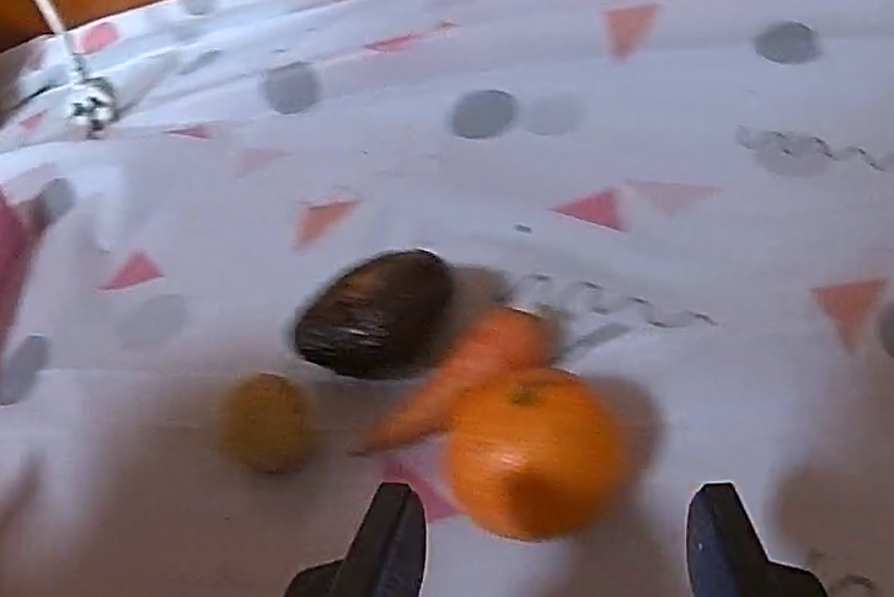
Question: For someone facing the camera, would it be right to tell them the carrot is on their right compared to the dark fruit at (369, 325)?
Answer: No

Question: Suppose the carrot is moved to where the dark fruit at (369, 325) now sits. Which way does it go in the image, left or right?
Answer: Left

